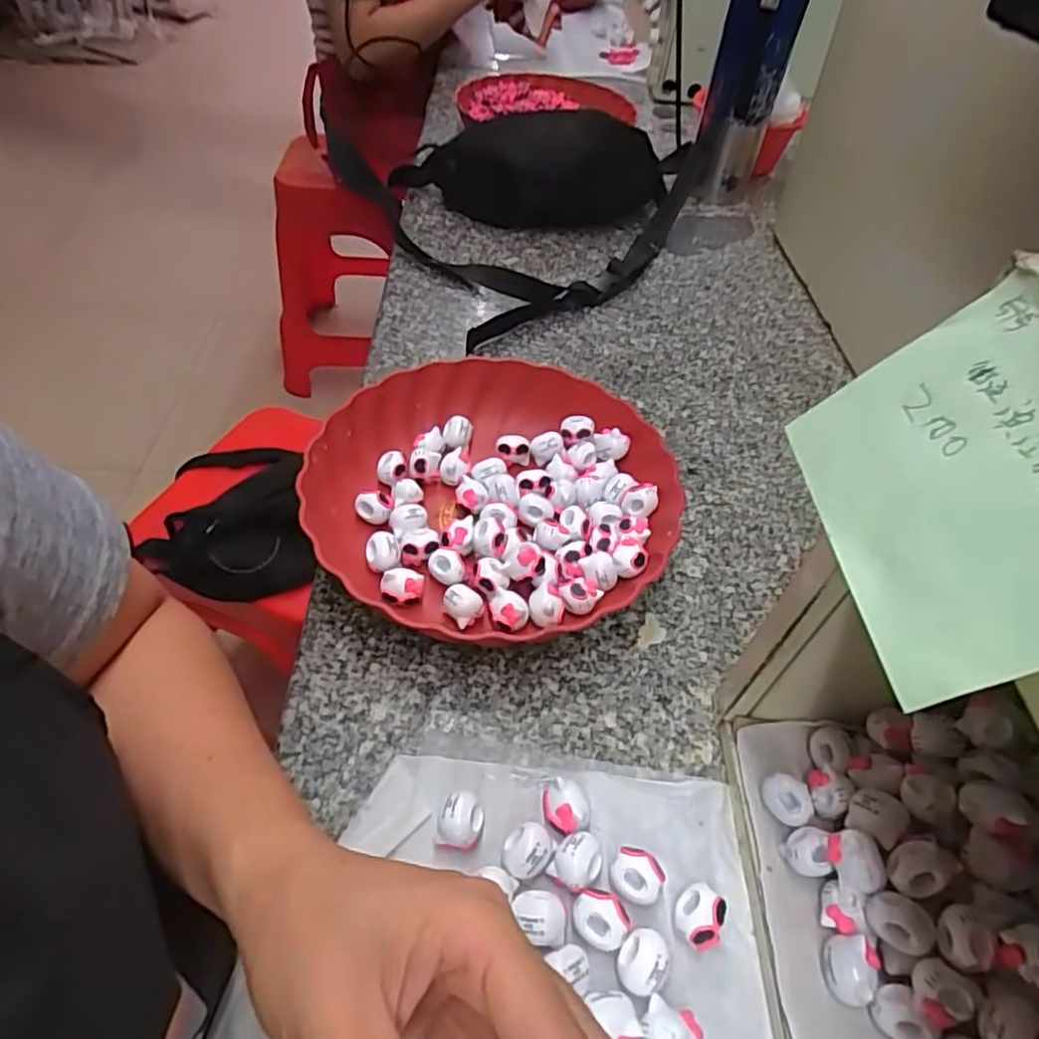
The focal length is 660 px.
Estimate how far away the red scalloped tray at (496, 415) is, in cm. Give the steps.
Endpoints: (298, 500), (685, 500)
Real size ≈ 26.8 cm
Size in pixels = 685 − 298 = 387 px
Depth = focal length × real size ÷ size in pixels = 660 × 26.8 ÷ 387 = 45.7 cm
